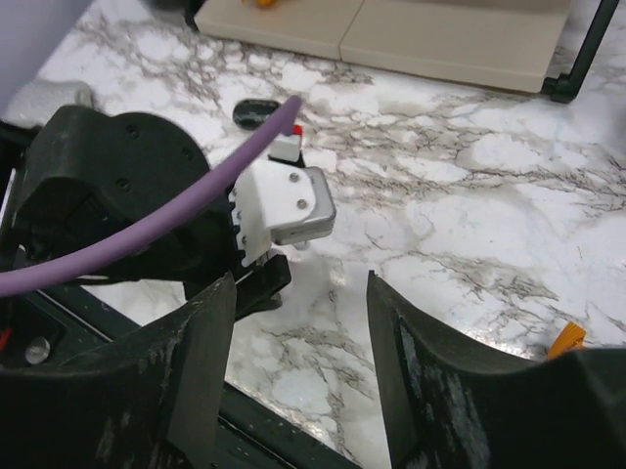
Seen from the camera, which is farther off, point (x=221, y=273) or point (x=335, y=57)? point (x=335, y=57)
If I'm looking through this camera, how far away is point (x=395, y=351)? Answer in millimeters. 97 millimeters
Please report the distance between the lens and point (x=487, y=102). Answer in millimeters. 421 millimeters
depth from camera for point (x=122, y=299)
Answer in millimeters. 444 millimeters
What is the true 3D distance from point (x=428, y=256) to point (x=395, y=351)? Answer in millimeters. 295 millimeters
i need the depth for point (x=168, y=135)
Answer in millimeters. 182 millimeters
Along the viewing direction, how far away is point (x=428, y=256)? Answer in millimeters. 378 millimeters
